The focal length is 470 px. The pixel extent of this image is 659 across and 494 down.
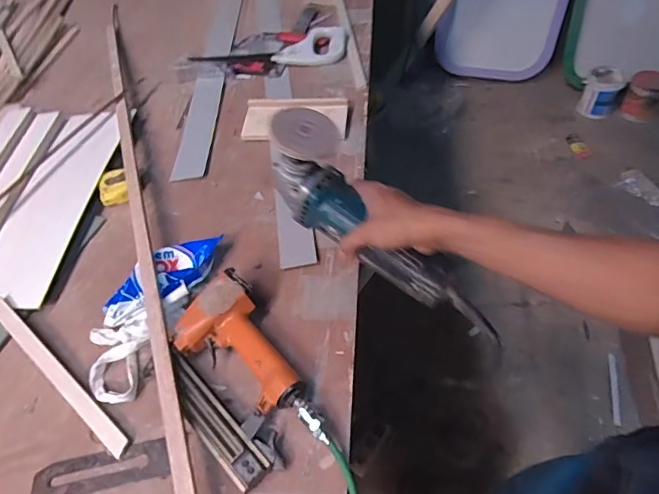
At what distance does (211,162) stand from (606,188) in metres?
1.621

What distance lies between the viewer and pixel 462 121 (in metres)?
2.111

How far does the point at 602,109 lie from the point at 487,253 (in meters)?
2.027

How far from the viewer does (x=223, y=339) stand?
23.84 inches

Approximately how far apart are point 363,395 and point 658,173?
148.2cm

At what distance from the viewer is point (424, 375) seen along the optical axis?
1450 mm

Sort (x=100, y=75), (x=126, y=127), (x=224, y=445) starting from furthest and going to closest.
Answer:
(x=100, y=75) > (x=126, y=127) > (x=224, y=445)

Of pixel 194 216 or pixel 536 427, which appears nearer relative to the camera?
pixel 194 216

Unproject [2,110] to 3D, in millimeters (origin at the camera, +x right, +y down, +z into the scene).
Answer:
(-668, -279, 956)

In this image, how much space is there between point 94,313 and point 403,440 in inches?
37.94

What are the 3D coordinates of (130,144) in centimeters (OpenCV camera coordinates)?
(-36.8, -18.9, 86.4)

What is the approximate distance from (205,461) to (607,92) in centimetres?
221.6

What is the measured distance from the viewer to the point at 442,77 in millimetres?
2268

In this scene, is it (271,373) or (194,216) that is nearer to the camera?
(271,373)

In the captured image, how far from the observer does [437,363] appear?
146.7cm

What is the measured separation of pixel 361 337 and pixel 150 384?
3.087 feet

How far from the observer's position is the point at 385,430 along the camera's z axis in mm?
1330

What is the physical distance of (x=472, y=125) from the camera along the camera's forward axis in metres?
2.132

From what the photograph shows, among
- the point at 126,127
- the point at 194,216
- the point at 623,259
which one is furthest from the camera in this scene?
the point at 126,127

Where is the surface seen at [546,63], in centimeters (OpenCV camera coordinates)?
(106.2, -89.6, 228.7)

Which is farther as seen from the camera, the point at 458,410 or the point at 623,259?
the point at 458,410

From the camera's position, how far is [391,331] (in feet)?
4.913

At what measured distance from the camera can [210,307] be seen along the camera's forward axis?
60.7cm
